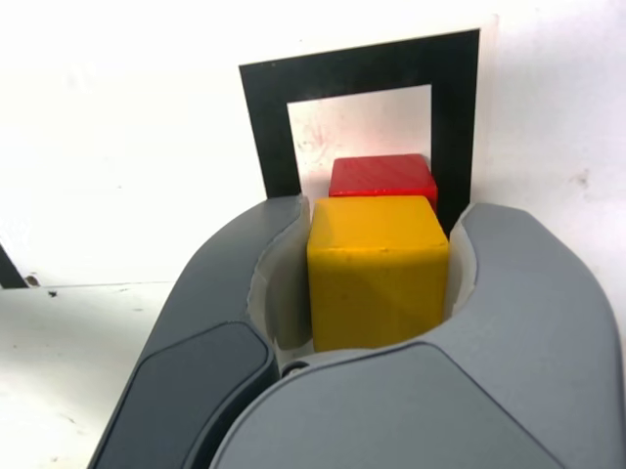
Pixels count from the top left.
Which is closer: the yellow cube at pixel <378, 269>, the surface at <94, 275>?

The yellow cube at pixel <378, 269> is nearer.

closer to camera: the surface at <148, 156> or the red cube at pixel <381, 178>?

Closer: the red cube at pixel <381, 178>

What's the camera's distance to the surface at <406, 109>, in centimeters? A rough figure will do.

The surface at <406, 109> sits about 16 cm away.

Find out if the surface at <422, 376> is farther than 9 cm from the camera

no

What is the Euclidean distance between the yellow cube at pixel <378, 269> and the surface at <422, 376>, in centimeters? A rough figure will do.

It comes to 5 cm.

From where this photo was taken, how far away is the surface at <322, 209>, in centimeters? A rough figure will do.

13 cm from the camera.

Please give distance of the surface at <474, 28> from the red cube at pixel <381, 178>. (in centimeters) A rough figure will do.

Somewhere around 7 cm.

